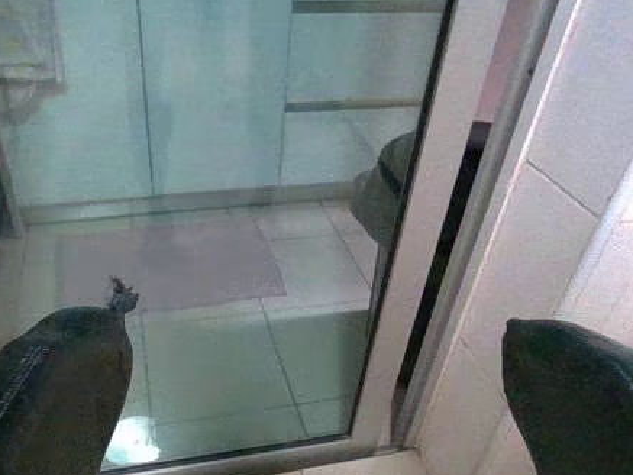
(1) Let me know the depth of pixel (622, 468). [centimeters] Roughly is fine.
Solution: Roughly 7cm from the viewpoint.
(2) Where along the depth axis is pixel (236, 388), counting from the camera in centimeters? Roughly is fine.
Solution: Estimated at 91cm.
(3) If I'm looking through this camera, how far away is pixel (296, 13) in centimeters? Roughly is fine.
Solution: Estimated at 68cm.
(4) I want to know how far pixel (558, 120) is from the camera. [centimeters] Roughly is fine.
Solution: The camera is 71cm from pixel (558, 120).
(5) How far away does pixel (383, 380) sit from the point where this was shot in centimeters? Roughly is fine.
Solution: Estimated at 101cm.
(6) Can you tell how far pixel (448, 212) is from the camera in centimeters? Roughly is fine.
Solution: Looks like 83cm.
